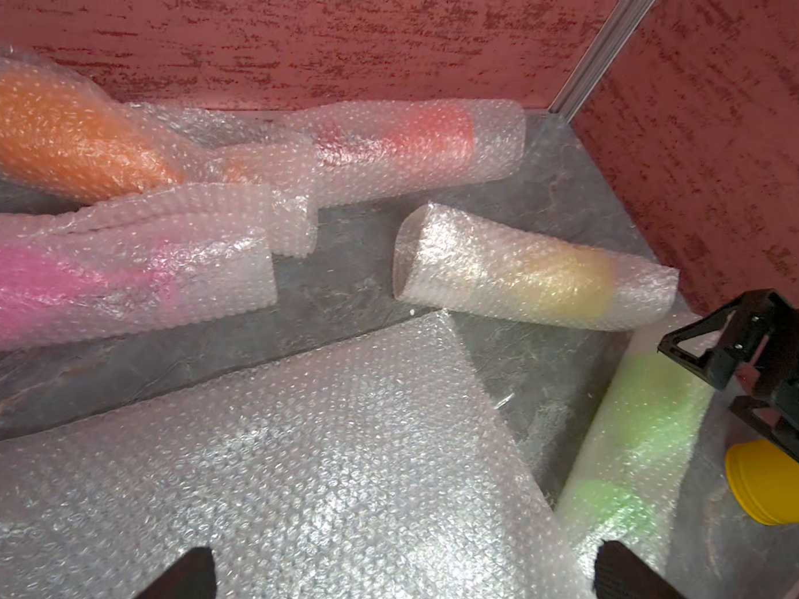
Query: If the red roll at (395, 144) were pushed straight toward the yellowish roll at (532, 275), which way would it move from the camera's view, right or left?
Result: Right
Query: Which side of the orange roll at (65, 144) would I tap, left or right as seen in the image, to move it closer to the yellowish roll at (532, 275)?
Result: Left
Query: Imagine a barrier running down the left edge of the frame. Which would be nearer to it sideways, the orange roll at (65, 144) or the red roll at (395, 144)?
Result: The orange roll
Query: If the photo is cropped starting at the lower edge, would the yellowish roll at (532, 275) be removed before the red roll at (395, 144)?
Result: Yes
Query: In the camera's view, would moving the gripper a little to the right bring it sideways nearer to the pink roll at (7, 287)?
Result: No
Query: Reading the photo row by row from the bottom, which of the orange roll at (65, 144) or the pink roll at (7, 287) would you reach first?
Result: The pink roll
